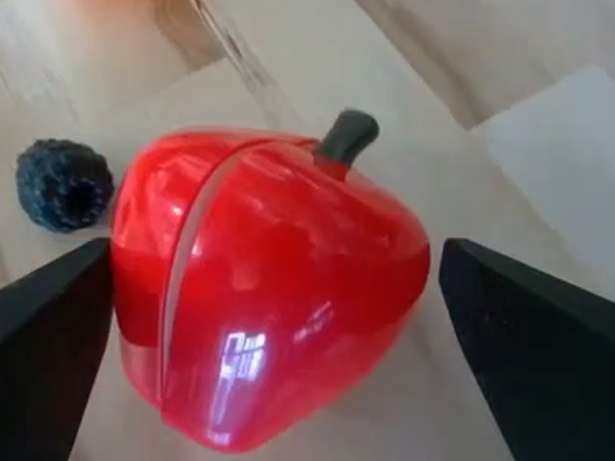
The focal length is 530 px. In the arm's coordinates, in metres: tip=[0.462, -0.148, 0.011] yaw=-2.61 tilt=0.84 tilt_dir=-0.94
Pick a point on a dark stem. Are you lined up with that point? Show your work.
Dark stem: pixel (346, 138)
Where the gripper would land if it went straight down: (292, 266)
Error right in the picture ≈ 0.011 m
Error up in the picture ≈ 0.015 m
Picture right, in the arm's axes = (cos(yaw), sin(yaw)) = (cos(-2.61), sin(-2.61)) = (-0.862, -0.507)
Picture up, in the arm's axes = (-sin(yaw), cos(yaw)) = (0.507, -0.862)
Move = error right × picture right + error up × picture up = 0.011 × (-0.862, -0.507) + 0.015 × (0.507, -0.862) = (-0.002, -0.019) m
New position = tip + move = (0.462, -0.148) + (-0.002, -0.019) = (0.460, -0.167) m
Length of the move = √((-0.002)² + (-0.019)²) = 0.019 m
Lined up (within 0.02 m)? 0.019 < 0.02, so yes
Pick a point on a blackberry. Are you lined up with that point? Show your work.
Blackberry: pixel (63, 182)
Where the gripper would land if it went straight down: (292, 266)
Error right in the picture ≈ -0.054 m
Error up in the picture ≈ 0.024 m
Picture right, in the arm's axes = (cos(yaw), sin(yaw)) = (cos(-2.61), sin(-2.61)) = (-0.862, -0.507)
Picture up, in the arm's axes = (-sin(yaw), cos(yaw)) = (0.507, -0.862)
Move = error right × picture right + error up × picture up = -0.054 × (-0.862, -0.507) + 0.024 × (0.507, -0.862) = (0.059, 0.007) m
New position = tip + move = (0.462, -0.148) + (0.059, 0.007) = (0.521, -0.141) m
Length of the move = √(0.059² + 0.007²) = 0.059 m
Lined up (within 0.02 m)? 0.059 ≥ 0.02, so no
